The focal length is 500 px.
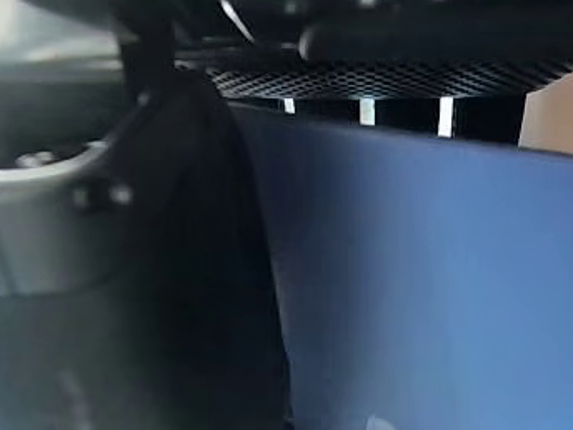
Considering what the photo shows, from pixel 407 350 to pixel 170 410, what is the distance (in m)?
0.05

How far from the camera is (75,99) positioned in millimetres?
59

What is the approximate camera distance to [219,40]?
0.06 m

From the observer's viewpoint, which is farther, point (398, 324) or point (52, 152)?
point (398, 324)

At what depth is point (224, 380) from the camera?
6.7 centimetres

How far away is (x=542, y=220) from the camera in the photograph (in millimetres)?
71

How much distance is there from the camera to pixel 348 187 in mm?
90

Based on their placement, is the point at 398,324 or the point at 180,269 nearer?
the point at 180,269

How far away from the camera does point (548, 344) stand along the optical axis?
0.08 metres

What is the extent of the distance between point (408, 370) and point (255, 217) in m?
0.05

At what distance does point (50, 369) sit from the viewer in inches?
2.38

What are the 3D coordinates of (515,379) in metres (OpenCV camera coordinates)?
(0.041, 0.030, 0.083)

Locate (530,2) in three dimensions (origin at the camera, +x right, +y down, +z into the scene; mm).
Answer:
(25, -22, 49)

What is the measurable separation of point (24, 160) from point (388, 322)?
65 mm

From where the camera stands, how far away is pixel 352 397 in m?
0.11

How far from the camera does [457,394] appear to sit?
0.09m

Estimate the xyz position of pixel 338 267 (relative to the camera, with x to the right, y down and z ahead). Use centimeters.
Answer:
(1.0, 1.0, 9.8)

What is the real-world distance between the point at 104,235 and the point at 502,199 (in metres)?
0.05

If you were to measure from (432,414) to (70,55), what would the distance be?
8.5cm

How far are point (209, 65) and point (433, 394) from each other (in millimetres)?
71

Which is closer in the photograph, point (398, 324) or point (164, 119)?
point (164, 119)
